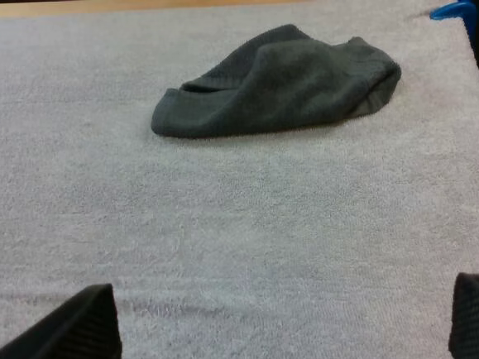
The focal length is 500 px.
> How much does the cloth at 286,80 measure along its longest side, in inches?
9 inches
> How much distance separates the camera from the cloth at 286,80, in inches?
19 inches
